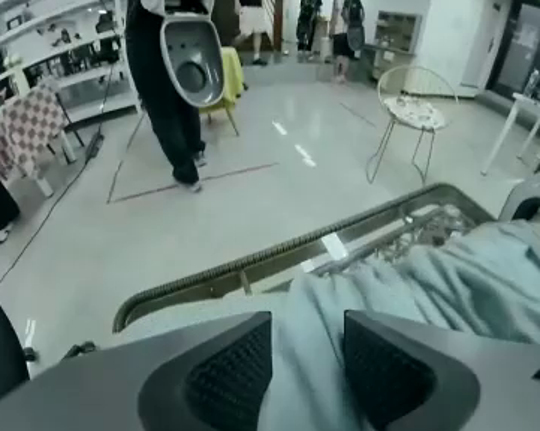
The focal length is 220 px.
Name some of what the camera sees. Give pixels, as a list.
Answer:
- pillowcase (470,282)

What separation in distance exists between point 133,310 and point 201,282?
0.091 metres

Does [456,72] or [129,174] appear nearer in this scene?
[129,174]

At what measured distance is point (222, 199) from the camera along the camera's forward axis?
1.381 meters

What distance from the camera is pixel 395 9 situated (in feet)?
7.773

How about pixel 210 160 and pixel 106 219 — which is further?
pixel 210 160

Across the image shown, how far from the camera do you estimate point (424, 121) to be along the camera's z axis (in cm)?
108.8

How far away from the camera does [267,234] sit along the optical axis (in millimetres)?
1178

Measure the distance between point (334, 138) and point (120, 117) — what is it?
262.7 centimetres

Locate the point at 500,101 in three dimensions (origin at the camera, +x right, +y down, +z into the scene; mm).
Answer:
(4656, -2379, 2826)

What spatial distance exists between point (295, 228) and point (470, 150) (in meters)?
2.145

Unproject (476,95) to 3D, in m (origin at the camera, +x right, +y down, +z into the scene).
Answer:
(4.322, -2.604, 3.189)

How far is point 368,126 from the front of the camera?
2.057m

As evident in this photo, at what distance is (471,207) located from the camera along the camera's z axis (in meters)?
0.339

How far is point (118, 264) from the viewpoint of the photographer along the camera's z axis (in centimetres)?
110.0

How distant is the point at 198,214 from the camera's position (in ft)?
4.280

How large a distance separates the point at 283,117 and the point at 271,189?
45.71 inches
